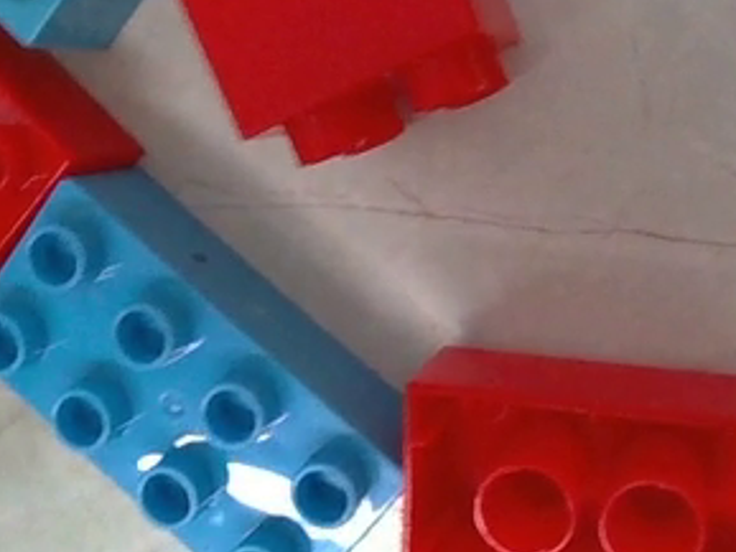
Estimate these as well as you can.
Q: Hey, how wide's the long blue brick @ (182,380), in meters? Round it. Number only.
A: 0.04
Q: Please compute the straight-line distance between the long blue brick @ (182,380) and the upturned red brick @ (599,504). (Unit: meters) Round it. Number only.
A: 0.06
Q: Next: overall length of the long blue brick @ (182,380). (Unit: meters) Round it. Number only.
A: 0.06
